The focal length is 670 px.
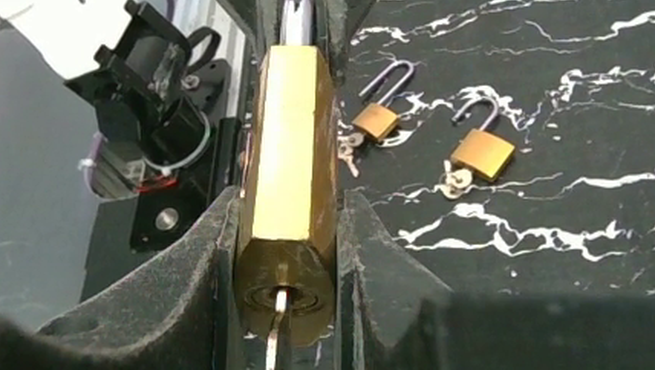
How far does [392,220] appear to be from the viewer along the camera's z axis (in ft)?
1.620

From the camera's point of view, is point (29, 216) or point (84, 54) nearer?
point (84, 54)

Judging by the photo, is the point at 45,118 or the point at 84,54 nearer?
the point at 84,54

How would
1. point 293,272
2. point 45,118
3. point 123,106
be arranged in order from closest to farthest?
point 293,272
point 123,106
point 45,118

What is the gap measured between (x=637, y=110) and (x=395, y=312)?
45.8 centimetres

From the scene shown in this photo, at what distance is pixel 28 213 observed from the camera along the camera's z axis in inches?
24.45

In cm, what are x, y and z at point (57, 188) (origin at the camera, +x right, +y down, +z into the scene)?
(-25.5, 0.3, 62.7)

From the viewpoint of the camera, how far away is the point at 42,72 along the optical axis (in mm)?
733

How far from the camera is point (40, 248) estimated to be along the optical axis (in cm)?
59.2

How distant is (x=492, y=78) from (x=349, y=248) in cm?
45.6

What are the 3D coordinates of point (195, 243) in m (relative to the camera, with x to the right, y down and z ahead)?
(-0.021, 0.009, 0.109)

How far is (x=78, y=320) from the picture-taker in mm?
77

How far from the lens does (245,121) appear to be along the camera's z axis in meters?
0.595

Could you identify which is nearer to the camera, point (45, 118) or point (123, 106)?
point (123, 106)

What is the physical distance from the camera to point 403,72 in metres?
0.564

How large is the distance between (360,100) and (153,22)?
0.182 meters

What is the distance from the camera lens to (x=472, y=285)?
45.0cm

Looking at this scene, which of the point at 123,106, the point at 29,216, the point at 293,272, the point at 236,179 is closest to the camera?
the point at 293,272

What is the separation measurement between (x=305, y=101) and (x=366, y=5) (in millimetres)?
79

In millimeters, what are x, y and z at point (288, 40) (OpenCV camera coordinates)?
(-9, -32, 144)

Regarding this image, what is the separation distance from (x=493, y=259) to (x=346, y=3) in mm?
336

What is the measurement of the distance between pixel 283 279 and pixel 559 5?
51.5 centimetres

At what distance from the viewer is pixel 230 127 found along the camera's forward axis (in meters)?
0.591
